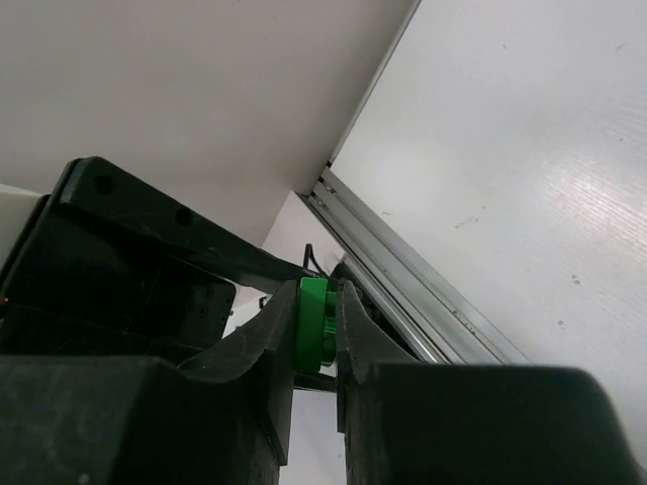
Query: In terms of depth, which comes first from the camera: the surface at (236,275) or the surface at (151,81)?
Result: the surface at (236,275)
